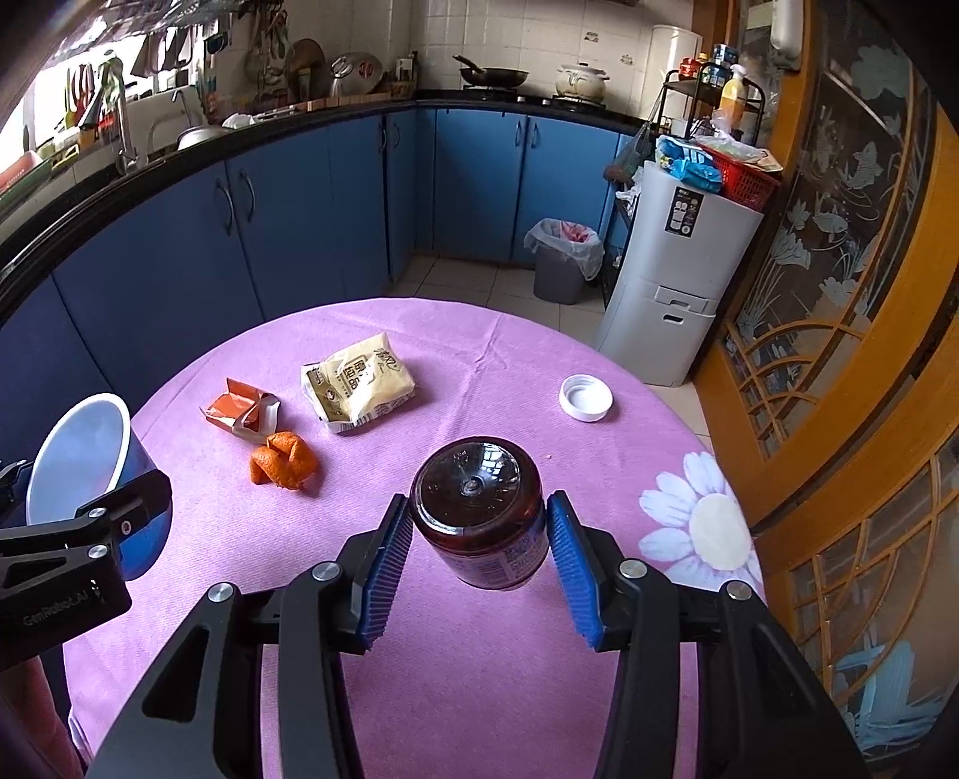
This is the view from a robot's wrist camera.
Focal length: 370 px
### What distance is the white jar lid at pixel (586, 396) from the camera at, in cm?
about 28.1 centimeters

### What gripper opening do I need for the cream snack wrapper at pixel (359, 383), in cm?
about 7.3 centimeters

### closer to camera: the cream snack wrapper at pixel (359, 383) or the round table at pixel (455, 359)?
the cream snack wrapper

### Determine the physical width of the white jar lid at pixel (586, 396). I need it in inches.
about 1.7 inches

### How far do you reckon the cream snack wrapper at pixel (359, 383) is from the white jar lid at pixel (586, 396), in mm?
about 171 millimeters

